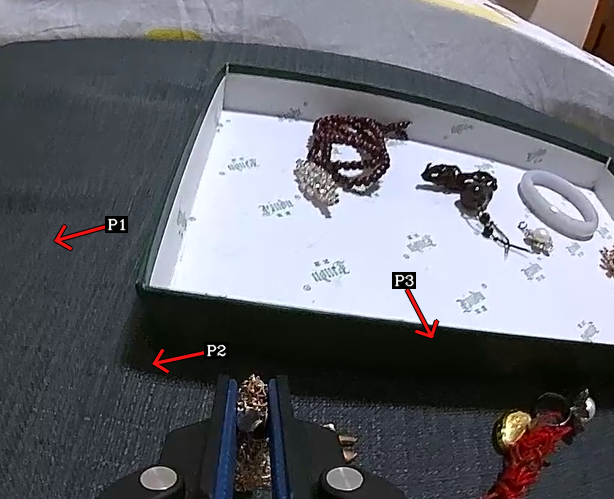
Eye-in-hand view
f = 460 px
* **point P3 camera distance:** 14.9 cm
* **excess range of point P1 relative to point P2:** 3.3 cm
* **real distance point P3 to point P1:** 16.5 cm
